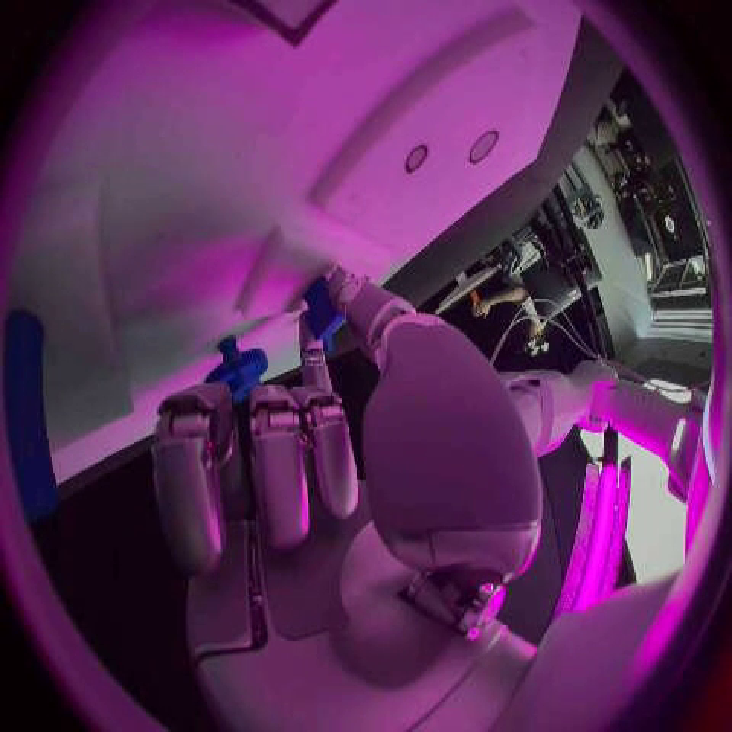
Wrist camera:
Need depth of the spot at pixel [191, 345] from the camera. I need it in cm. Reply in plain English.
The spot at pixel [191, 345] lies at roughly 9.7 centimeters from the camera.
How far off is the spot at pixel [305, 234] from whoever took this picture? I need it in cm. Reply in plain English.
The spot at pixel [305, 234] has a depth from the camera of 8.5 centimeters.
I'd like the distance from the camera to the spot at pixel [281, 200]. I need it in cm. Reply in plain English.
From the lens, the spot at pixel [281, 200] is about 6.5 centimeters away.
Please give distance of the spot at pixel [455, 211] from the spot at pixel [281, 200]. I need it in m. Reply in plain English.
The direct distance between the spot at pixel [455, 211] and the spot at pixel [281, 200] works out to 0.150 meters.
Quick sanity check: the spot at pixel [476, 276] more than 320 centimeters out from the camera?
nope
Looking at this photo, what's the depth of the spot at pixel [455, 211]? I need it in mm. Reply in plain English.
From the lens, the spot at pixel [455, 211] is about 147 millimeters away.
